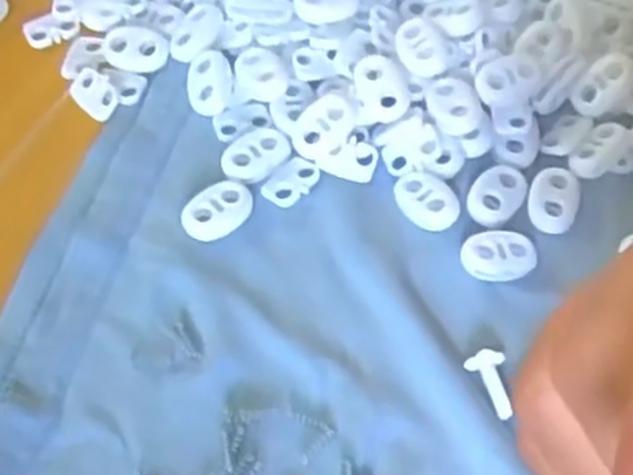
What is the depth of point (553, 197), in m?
0.280
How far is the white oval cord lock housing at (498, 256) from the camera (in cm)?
27.0
